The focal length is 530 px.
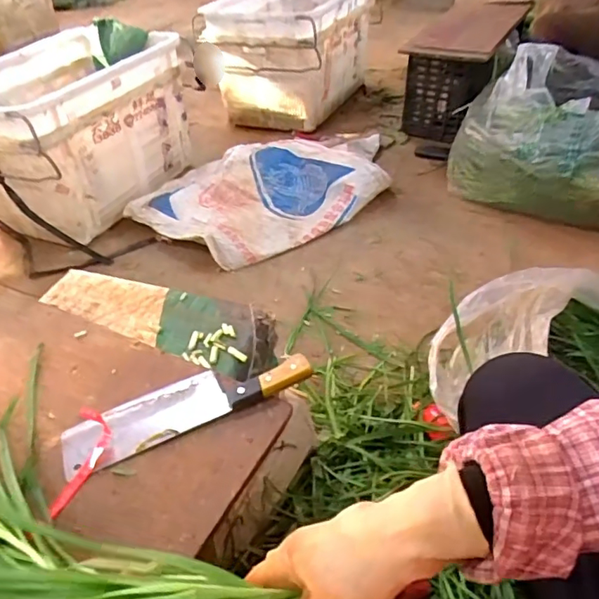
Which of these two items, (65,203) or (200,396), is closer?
(200,396)

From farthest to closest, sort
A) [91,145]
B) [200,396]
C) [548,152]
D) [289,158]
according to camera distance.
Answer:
1. [289,158]
2. [91,145]
3. [548,152]
4. [200,396]

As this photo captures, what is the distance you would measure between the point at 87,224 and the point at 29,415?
994 millimetres

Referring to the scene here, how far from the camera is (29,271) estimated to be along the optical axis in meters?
1.418

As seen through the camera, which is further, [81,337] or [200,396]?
[81,337]

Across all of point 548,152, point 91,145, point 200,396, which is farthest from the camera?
point 91,145

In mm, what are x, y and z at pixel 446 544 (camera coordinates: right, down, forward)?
(90, 150, 325)

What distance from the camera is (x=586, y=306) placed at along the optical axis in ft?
2.926

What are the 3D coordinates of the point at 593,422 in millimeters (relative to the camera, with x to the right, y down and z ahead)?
(193, 81, 350)

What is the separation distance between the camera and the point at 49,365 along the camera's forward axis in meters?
0.649

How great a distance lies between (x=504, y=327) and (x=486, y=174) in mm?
651

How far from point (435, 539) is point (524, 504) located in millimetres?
58

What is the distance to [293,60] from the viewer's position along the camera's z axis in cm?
172.6

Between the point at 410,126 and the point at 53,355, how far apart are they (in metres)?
1.486

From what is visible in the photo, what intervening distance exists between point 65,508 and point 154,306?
0.960ft

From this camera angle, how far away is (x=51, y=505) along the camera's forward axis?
1.642 feet

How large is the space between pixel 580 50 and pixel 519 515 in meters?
1.600

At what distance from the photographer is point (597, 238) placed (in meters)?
1.322

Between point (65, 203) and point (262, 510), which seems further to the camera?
point (65, 203)

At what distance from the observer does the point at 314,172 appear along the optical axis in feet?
5.091

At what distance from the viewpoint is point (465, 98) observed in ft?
5.492

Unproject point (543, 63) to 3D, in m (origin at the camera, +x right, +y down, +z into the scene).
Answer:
(0.669, -0.646, 1.458)

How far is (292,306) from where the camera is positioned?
1.255 meters
